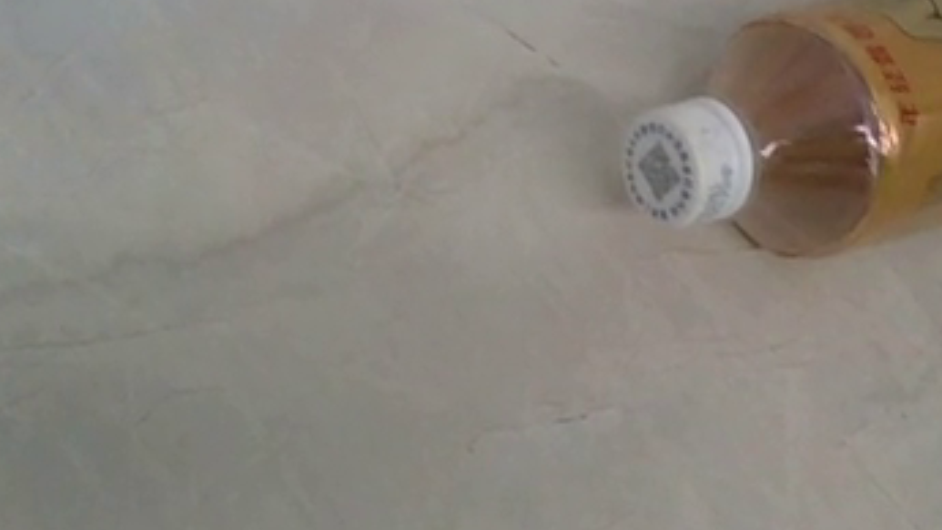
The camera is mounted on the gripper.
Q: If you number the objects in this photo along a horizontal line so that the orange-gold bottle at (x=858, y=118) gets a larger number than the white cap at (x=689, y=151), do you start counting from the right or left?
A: left
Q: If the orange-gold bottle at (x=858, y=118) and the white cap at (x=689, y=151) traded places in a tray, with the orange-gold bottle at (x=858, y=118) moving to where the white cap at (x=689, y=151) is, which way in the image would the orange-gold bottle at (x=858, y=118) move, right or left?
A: left
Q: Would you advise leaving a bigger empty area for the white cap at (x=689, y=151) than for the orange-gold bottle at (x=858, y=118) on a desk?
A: no
